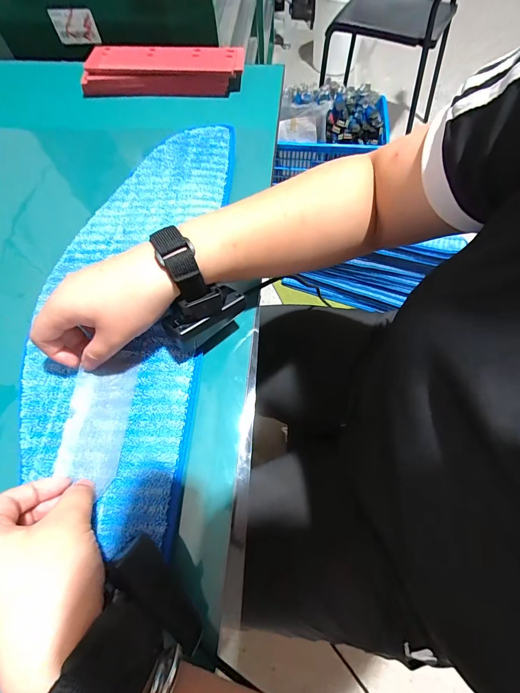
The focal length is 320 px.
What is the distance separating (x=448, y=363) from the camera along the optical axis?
208mm

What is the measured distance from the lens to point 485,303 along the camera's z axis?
19.3 cm

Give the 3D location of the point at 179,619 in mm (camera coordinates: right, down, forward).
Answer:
(-49, 166, 197)

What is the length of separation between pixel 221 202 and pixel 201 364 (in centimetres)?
20.6

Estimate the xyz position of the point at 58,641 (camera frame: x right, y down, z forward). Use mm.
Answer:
(-90, 132, 145)

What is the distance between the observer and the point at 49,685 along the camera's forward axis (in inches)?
5.30

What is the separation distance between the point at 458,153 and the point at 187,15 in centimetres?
63.7

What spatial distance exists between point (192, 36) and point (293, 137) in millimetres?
695

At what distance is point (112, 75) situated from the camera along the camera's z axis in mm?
482

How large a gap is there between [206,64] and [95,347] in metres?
0.477

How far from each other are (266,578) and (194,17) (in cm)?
87.7

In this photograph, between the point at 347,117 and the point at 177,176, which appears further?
the point at 347,117

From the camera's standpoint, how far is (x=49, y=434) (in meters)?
0.265

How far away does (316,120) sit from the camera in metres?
1.188

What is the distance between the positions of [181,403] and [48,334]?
11.4 cm

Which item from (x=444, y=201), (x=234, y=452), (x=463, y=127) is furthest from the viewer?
(x=234, y=452)

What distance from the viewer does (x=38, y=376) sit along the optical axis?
288mm

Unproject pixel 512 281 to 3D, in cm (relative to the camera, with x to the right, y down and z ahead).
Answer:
(14.2, -3.6, 18.2)

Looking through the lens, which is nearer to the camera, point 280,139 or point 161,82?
point 161,82

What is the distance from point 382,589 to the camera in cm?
35.2

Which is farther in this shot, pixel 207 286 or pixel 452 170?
pixel 207 286

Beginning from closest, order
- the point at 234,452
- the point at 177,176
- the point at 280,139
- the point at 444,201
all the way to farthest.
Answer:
the point at 444,201, the point at 234,452, the point at 177,176, the point at 280,139

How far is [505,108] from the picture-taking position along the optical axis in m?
0.183
